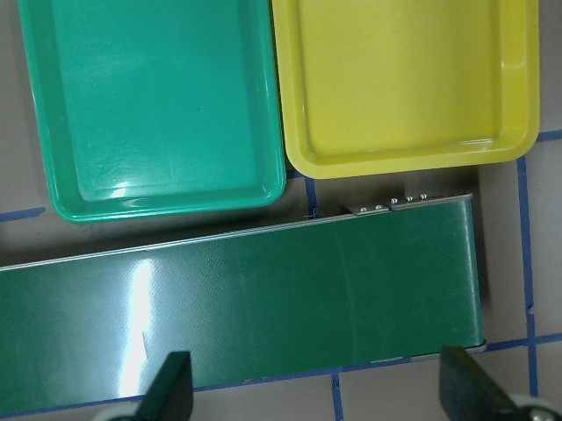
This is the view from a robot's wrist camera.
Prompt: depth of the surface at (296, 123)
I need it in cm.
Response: About 41.7 centimetres from the camera.

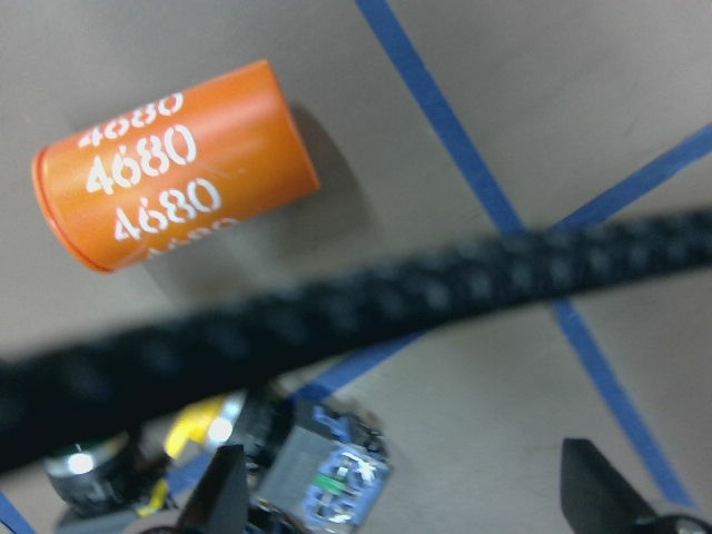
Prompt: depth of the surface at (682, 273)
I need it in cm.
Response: About 21.4 centimetres from the camera.

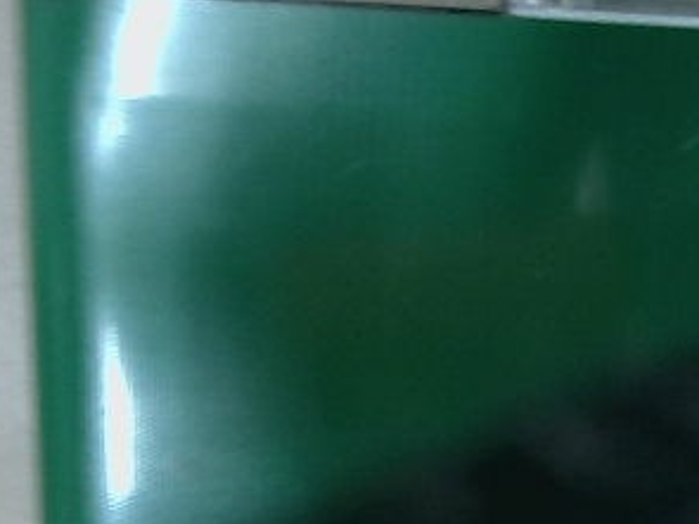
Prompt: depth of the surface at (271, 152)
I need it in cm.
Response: About 18.3 centimetres from the camera.

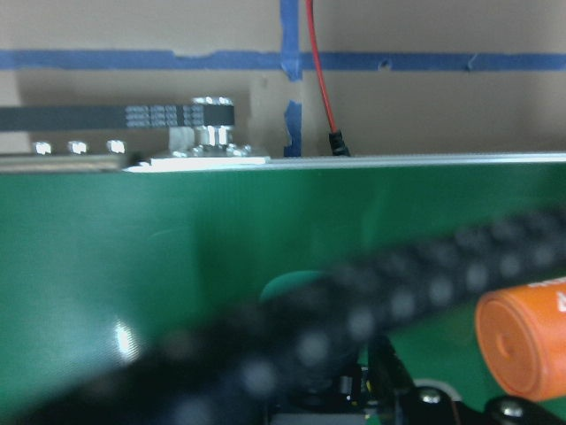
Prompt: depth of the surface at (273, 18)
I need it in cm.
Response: About 21.9 centimetres from the camera.

